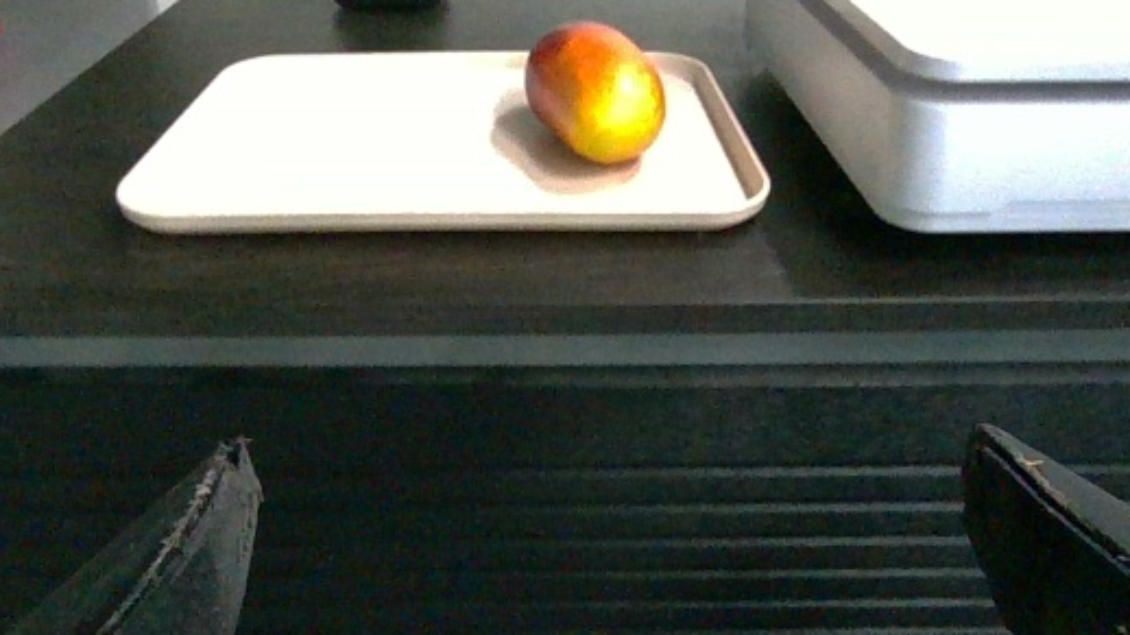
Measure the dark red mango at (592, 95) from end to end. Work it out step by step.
Physical span ≈ 6.2 cm
Opposite edges: (557, 138), (636, 44)
Span in pixels = √((636 − 557)² + (138 − 44)²) = 123 px
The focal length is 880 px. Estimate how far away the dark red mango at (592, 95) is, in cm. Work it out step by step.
Depth = focal length × physical span / span in pixels = 880 × 6.2 / 123 = 44.4 cm
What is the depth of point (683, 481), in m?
0.375
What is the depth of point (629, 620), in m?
0.408
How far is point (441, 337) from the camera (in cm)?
35.4
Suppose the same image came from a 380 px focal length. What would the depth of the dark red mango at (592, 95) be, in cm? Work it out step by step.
Depth = focal length × physical span / span in pixels = 380 × 6.2 / 123 = 19.2 cm
